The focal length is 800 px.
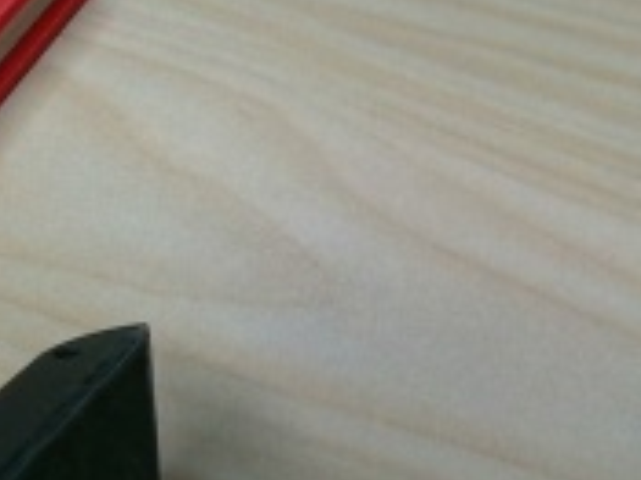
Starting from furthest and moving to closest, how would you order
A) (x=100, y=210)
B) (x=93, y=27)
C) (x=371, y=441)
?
(x=93, y=27), (x=100, y=210), (x=371, y=441)

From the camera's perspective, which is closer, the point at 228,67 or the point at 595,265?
the point at 595,265

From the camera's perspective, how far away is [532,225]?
119mm

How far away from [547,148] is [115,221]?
0.068 metres

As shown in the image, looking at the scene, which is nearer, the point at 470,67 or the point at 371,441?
the point at 371,441

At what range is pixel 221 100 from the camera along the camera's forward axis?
5.38 inches

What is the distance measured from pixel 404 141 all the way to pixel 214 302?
0.040 meters

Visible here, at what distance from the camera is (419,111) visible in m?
0.132

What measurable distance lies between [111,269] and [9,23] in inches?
1.85

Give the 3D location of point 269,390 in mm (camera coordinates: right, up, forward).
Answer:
(-7, -20, 108)

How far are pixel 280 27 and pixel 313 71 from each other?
0.040ft

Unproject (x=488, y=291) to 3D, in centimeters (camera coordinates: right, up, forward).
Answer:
(2.4, -0.7, 11.3)

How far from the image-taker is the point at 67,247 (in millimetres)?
123

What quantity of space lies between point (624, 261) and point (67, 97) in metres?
0.094

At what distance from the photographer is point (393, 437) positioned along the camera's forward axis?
103 millimetres

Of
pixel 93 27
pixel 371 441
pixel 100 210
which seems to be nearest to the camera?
pixel 371 441

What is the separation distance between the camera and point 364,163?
0.127 m

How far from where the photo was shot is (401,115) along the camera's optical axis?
0.434 ft

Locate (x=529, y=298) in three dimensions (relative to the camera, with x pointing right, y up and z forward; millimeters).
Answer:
(30, -8, 112)

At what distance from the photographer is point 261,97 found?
13.6cm

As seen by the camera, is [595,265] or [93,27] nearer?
[595,265]

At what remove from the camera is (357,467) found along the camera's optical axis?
0.332ft

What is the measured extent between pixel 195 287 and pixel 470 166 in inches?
1.82
